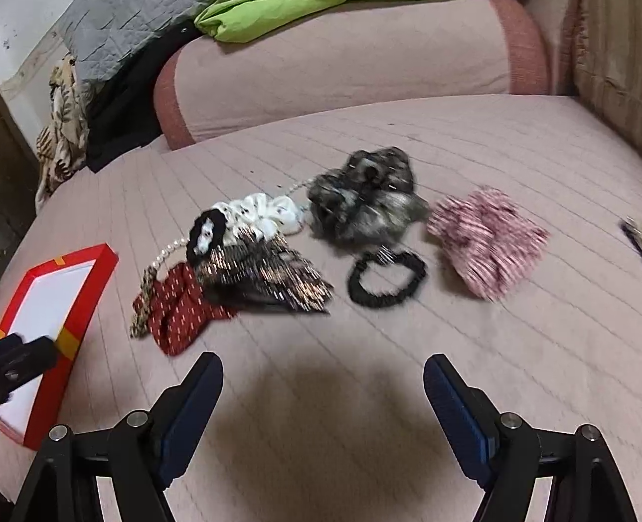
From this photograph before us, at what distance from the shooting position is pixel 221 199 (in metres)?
0.350

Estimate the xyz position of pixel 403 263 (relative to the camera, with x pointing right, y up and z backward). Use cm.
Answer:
(6.2, -0.2, -22.3)

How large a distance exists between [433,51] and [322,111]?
227 mm

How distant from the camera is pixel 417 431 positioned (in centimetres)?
14.4

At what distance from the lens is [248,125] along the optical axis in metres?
0.533

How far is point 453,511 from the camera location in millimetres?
106

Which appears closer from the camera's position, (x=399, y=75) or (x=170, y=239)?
(x=170, y=239)

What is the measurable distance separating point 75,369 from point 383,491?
12.13 inches

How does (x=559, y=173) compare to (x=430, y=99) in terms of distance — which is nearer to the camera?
(x=559, y=173)

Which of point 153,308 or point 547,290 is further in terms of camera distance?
point 153,308

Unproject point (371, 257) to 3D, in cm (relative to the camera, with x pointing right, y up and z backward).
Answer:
(3.9, 0.3, -23.3)

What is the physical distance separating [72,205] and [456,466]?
817 millimetres

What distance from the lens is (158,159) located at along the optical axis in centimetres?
55.0

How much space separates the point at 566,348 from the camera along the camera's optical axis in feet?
0.466

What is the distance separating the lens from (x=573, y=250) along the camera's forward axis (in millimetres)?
185

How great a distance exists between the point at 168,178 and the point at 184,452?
0.478 m

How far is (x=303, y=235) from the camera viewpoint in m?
0.274

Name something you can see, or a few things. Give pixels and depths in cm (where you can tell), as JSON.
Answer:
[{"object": "black elastic hair tie", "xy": [386, 279]}, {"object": "pink striped scrunchie", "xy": [488, 242], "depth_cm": 18.0}]
